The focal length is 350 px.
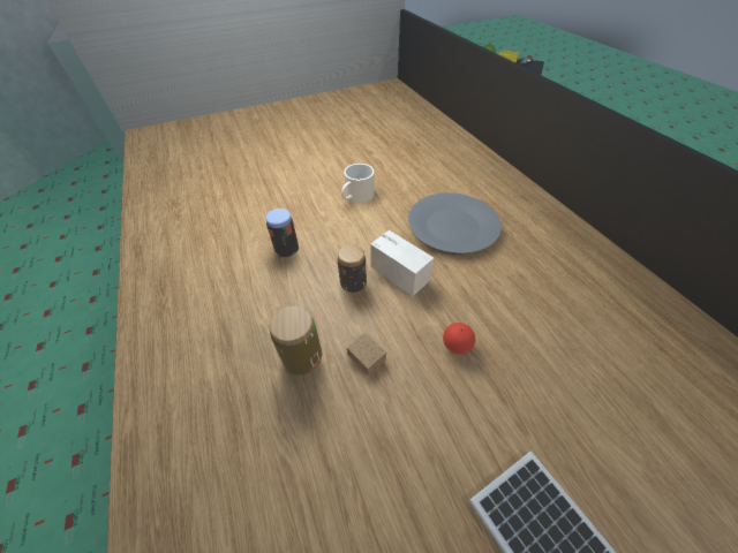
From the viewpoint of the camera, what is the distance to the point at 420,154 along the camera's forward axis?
1.173 m

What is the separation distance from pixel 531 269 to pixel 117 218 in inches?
99.22

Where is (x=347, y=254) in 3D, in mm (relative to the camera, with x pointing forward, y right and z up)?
(731, -45, 48)

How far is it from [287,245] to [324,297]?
164mm

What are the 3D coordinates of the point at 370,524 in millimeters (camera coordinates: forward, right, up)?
(509, 3, -366)

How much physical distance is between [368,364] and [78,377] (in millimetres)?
1603

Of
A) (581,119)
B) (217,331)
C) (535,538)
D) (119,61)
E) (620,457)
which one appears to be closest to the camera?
(535,538)

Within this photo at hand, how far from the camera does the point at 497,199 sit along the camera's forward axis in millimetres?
1007

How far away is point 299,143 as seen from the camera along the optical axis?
123.6cm

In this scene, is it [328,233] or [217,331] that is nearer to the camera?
[217,331]

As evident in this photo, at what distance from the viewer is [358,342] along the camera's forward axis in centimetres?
67.4

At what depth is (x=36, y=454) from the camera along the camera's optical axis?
1.338 meters

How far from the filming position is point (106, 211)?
231.3 centimetres

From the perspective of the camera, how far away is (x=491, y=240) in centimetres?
86.8

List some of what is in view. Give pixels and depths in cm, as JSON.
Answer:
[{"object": "mug", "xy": [359, 188], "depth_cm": 96.7}, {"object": "jar", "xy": [352, 267], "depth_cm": 72.7}, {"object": "box", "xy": [401, 262], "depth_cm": 74.3}]

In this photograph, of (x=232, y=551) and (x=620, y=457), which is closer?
(x=232, y=551)

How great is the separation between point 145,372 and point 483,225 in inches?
33.35

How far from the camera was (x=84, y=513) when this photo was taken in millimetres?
1212
